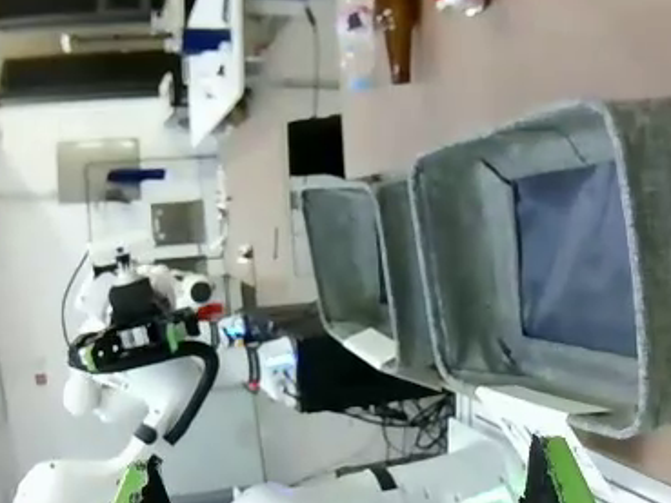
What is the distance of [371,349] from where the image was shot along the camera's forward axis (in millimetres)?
830

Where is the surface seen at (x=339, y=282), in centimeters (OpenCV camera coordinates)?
(0.5, 4.6, 99.5)

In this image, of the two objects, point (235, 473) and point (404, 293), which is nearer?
point (404, 293)

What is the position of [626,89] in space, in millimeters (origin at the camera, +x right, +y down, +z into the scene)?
(230, -132, 485)

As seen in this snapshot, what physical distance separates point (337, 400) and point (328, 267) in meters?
0.917

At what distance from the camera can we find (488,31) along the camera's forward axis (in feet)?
2.177

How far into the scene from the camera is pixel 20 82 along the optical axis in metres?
4.715

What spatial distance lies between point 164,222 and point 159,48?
4.647 feet

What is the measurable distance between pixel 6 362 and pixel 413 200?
497.5 cm

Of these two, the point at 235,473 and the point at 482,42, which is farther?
the point at 235,473

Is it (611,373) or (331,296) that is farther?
(331,296)

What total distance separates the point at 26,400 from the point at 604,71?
523.1 centimetres

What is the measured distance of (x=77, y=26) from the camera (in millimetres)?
4668

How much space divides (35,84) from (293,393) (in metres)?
4.101

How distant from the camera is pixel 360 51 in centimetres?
94.5

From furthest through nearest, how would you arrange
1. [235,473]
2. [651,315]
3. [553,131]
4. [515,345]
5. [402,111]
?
[235,473] > [402,111] > [515,345] > [553,131] > [651,315]

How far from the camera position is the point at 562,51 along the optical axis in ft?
1.817

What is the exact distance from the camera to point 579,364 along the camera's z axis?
0.548 metres

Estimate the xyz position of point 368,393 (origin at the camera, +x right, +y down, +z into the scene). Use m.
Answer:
(0.093, 0.397, 1.835)

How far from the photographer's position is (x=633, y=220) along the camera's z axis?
0.367 m

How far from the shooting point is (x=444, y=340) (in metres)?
0.637

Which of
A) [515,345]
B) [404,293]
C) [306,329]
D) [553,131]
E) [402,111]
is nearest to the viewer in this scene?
[553,131]

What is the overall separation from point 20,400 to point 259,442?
1961mm
